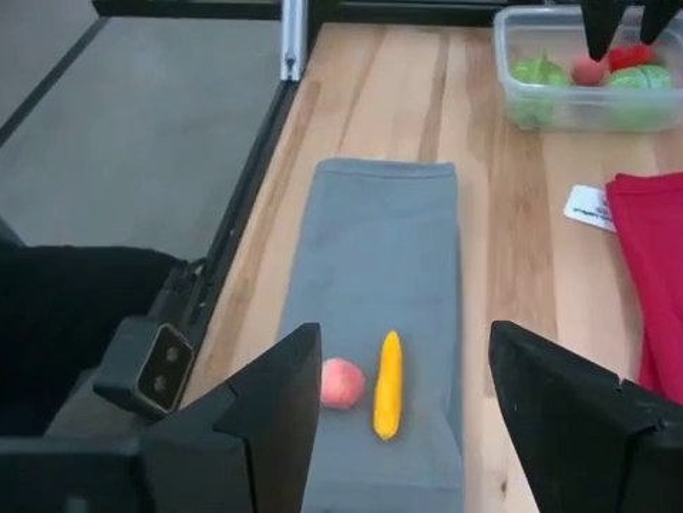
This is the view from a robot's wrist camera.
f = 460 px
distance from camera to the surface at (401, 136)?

about 40.8 cm

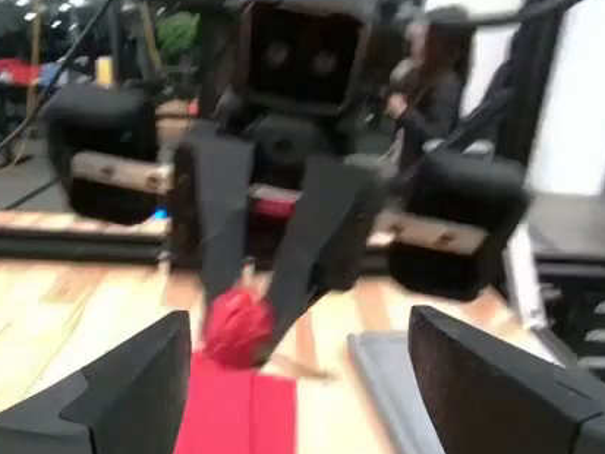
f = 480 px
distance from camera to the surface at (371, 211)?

about 18.0 cm

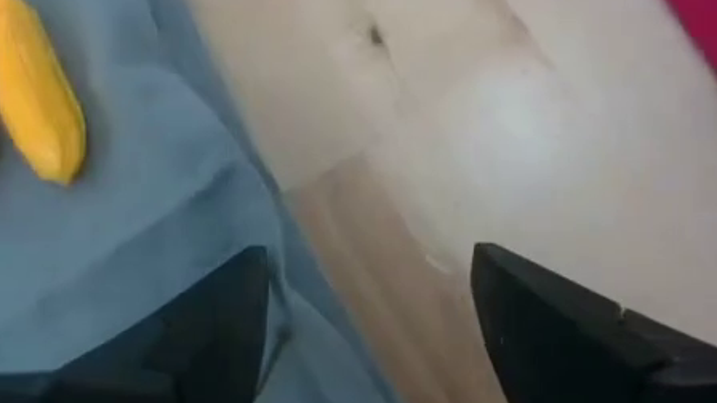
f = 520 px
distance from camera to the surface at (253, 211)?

about 12.0 cm

